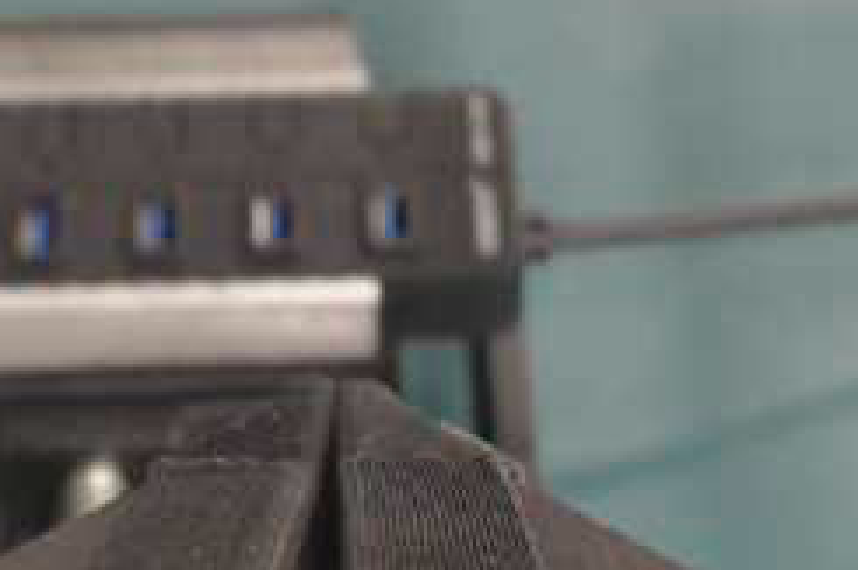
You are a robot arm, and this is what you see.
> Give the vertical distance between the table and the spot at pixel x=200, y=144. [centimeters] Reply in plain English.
Measured up from the table, the spot at pixel x=200, y=144 is at 5.4 cm.
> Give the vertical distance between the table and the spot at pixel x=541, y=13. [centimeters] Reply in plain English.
Measured up from the table, the spot at pixel x=541, y=13 is at 0.0 cm.
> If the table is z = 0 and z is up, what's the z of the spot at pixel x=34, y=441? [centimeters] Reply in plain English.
Measured up from the table, the spot at pixel x=34, y=441 is at 4.8 cm.
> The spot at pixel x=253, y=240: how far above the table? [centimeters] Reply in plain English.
Relative to the table, the height of the spot at pixel x=253, y=240 is 5.4 cm.
